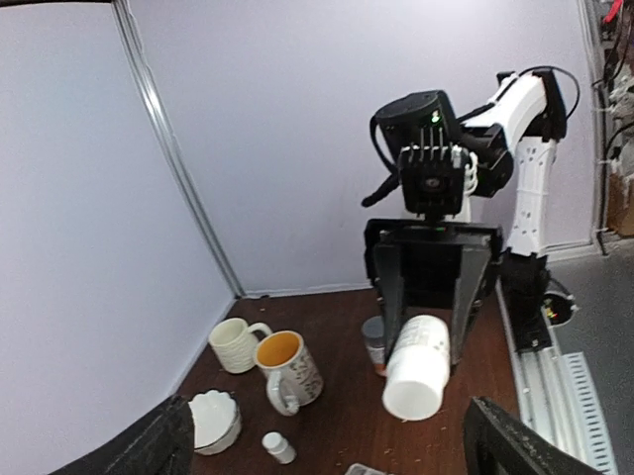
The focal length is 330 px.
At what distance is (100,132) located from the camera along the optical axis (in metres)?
0.620

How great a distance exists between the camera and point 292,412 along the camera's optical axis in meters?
0.512

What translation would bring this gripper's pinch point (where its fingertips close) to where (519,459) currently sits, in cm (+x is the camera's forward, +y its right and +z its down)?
(-3.3, 4.6, -0.2)

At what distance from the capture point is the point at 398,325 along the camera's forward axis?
19.5 cm

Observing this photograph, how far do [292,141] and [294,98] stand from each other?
0.101m

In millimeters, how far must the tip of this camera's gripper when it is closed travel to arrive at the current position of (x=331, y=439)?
464

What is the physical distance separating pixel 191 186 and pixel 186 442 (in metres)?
0.882

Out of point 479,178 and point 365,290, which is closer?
point 479,178

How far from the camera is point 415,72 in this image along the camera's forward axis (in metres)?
0.597

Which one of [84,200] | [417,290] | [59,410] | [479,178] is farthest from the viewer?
[84,200]

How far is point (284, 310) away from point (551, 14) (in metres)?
0.921

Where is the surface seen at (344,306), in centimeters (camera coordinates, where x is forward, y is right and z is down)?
(78.6, 4.2, 14.0)

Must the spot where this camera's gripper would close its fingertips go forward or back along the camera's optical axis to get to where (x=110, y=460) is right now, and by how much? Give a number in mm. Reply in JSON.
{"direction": "back", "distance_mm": 40}

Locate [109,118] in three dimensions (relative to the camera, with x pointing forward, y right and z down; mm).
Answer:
(643, -519, -309)

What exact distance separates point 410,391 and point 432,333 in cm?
4.0

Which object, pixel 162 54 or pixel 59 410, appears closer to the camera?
pixel 59 410

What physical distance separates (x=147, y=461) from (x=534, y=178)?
0.559 metres

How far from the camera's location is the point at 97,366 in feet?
1.760

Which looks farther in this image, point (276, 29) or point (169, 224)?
point (169, 224)

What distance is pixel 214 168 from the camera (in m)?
0.834

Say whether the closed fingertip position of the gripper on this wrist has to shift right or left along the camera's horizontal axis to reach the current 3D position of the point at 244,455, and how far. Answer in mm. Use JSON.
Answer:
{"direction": "left", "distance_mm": 143}

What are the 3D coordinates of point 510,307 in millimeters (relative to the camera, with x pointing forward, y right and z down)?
(570, 355, 115)

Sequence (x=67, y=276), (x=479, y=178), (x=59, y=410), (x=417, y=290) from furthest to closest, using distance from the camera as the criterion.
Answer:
(x=67, y=276), (x=59, y=410), (x=479, y=178), (x=417, y=290)

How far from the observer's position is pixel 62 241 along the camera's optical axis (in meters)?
0.516

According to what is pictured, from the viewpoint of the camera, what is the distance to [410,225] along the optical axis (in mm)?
233

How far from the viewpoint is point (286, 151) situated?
76.0 cm

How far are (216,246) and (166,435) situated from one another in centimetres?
91.3
